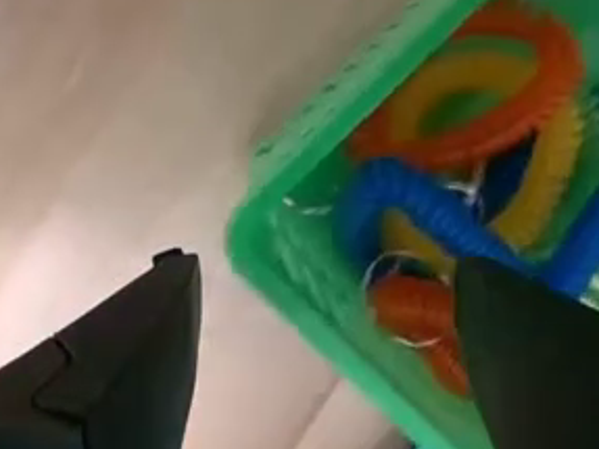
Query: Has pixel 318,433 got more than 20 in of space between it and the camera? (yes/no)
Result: no
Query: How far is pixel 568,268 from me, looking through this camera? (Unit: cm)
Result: 17.5 cm
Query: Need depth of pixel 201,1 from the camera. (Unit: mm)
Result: 154 mm
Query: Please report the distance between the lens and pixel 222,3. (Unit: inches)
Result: 6.1 in
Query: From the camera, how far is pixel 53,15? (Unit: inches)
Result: 5.7 in
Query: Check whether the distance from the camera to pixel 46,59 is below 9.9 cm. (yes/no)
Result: no
